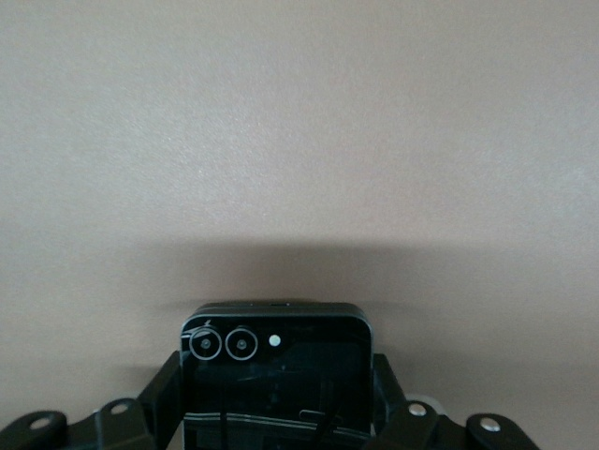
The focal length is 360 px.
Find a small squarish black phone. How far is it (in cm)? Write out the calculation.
Position in the image: (277, 372)
Opposite edges: (182, 374), (372, 374)
Size in the image = 372 - 182 = 190 px
Real size ~ 7.0 cm
Depth = focal length * real size / size in the image = 360 * 7.0 / 190 = 13.3 cm
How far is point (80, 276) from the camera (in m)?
0.152
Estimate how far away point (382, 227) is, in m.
0.161
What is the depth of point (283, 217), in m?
0.157
